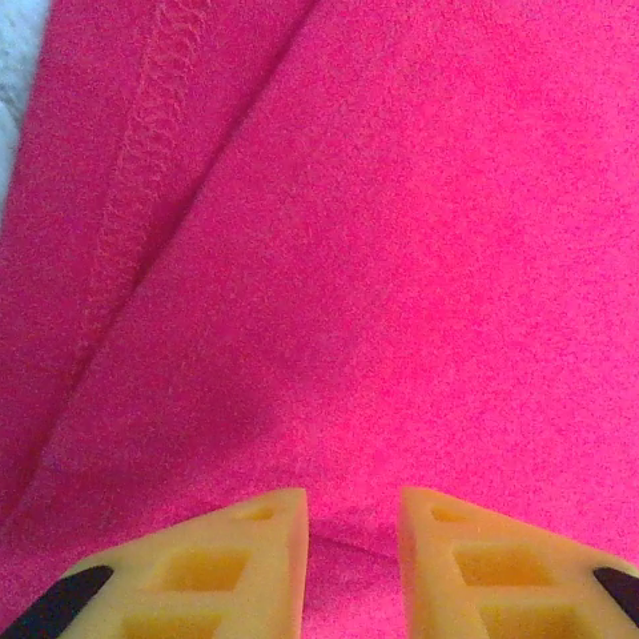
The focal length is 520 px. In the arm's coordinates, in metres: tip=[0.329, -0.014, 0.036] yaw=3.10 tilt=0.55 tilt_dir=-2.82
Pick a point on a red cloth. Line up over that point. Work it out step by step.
Red cloth: at (345, 249)
Where the gripper would land: (298, 460)
Offset right in the image ≈ 0.011 m
Offset up in the image ≈ 0.045 m
Image right, in the arm's axes = (cos(yaw), sin(yaw)) = (cos(3.10), sin(3.10)) = (-0.999, 0.042)
Image up, in the arm's axes = (-sin(yaw), cos(yaw)) = (-0.042, -0.999)
Move = offset right * image right + offset up * image up = 0.011 * (-0.999, 0.042) + 0.045 * (-0.042, -0.999) = (-0.013, -0.044) m
Goal = tip + move = (0.329, -0.014) + (-0.013, -0.044) = (0.316, -0.058) m
Length of the move = sqrt((-0.013)^2 + (-0.044)^2) = 0.046 m
Already lined up (within 0.02 m)? 0.046 >= 0.02, so no
